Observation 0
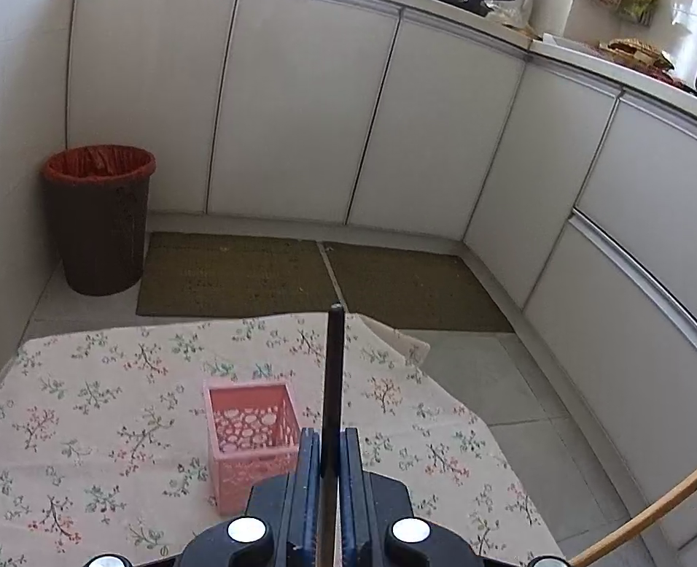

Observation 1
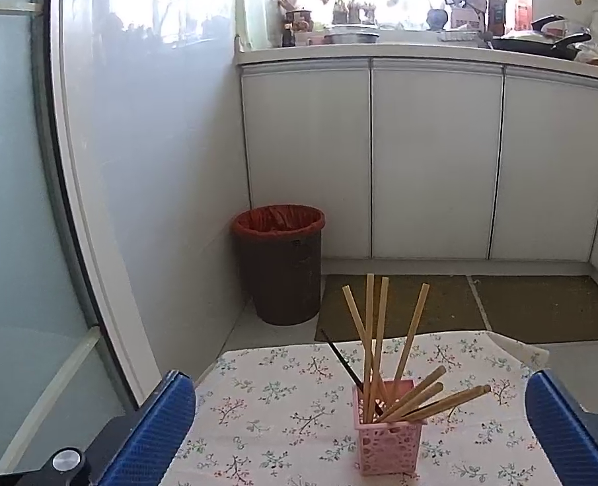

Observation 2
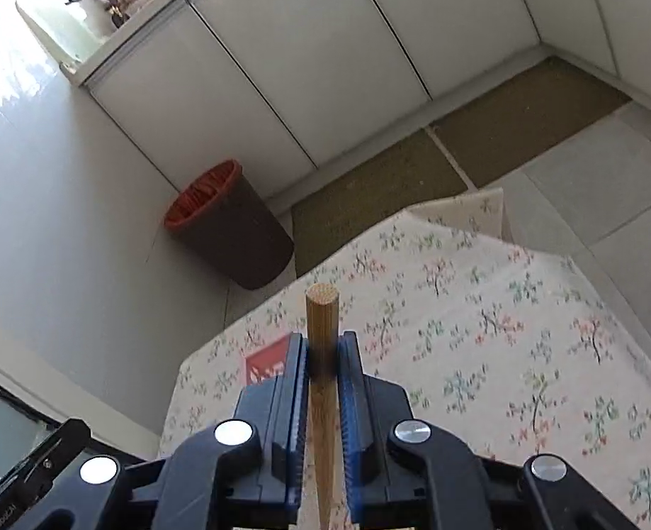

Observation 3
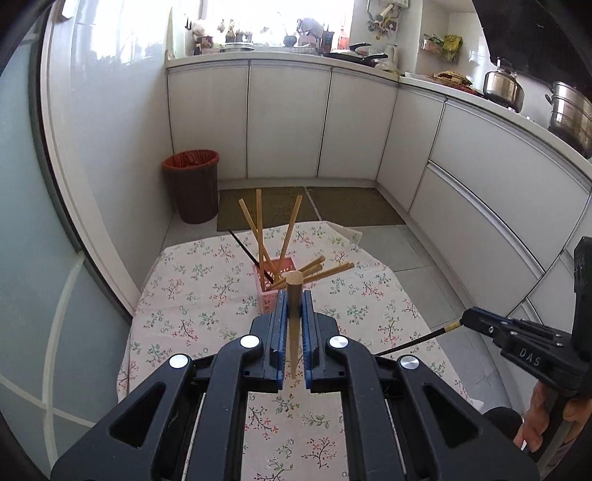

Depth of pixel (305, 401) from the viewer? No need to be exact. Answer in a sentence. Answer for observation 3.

The range from the camera to pixel (305, 401) is 31 cm.

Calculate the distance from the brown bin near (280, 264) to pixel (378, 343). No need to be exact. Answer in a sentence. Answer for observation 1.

The Euclidean distance from the brown bin near (280, 264) to pixel (378, 343) measures 68 cm.

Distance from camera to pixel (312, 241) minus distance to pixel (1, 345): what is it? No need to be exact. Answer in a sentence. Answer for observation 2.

The additional distance from the camera to pixel (312, 241), beyond pixel (1, 345), is 76 cm.

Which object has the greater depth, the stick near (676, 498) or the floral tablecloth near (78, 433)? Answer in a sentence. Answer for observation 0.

Of the stick near (676, 498) and the floral tablecloth near (78, 433), the more remote from the camera is the floral tablecloth.

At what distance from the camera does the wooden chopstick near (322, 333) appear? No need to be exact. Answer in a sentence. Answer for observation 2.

Along the camera's viewing axis, the wooden chopstick near (322, 333) is 12 cm out.

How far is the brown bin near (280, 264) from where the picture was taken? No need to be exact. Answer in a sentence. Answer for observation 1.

Looking through the camera, the brown bin near (280, 264) is about 110 cm away.

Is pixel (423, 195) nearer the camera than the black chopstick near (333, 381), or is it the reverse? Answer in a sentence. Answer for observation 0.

Of the black chopstick near (333, 381) and pixel (423, 195), the one nearer the lens is the black chopstick near (333, 381).

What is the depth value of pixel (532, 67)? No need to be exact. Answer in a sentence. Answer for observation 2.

From the lens, pixel (532, 67) is about 115 cm away.

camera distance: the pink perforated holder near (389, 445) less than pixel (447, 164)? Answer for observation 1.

yes

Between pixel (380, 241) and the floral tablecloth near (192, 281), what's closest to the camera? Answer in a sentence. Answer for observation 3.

Between pixel (380, 241) and the floral tablecloth near (192, 281), the lens is nearest to the floral tablecloth near (192, 281).

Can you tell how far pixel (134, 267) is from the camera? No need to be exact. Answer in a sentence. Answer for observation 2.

The scene depth at pixel (134, 267) is 98 cm.

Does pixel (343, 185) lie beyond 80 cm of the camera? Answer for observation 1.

yes

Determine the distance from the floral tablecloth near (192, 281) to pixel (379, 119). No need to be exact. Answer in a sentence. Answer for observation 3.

The distance separating the floral tablecloth near (192, 281) and pixel (379, 119) is roughly 122 cm.

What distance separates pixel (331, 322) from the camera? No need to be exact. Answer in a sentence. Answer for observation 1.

Looking through the camera, pixel (331, 322) is about 118 cm away.

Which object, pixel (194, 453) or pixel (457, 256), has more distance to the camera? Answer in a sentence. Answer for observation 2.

Seen from the camera, of pixel (194, 453) and pixel (457, 256) the further one is pixel (457, 256).

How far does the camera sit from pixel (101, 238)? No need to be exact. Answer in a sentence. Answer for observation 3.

The depth of pixel (101, 238) is 30 cm.

